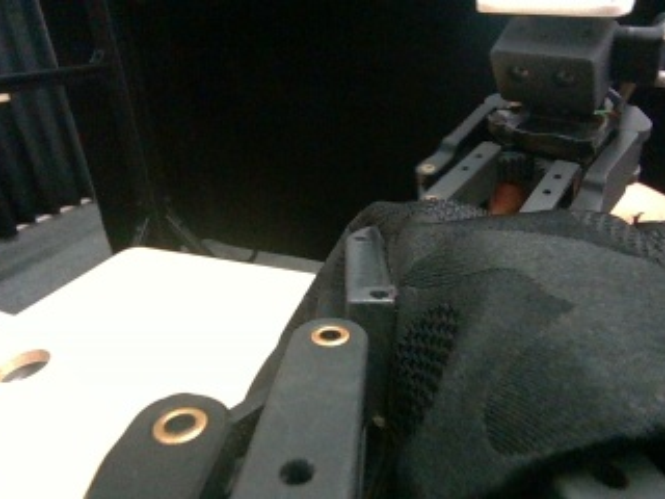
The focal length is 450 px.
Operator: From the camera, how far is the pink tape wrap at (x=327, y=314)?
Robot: I can't tell, because I don't see any pink tape wrap.
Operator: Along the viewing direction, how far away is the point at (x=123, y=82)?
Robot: 116.8 centimeters.
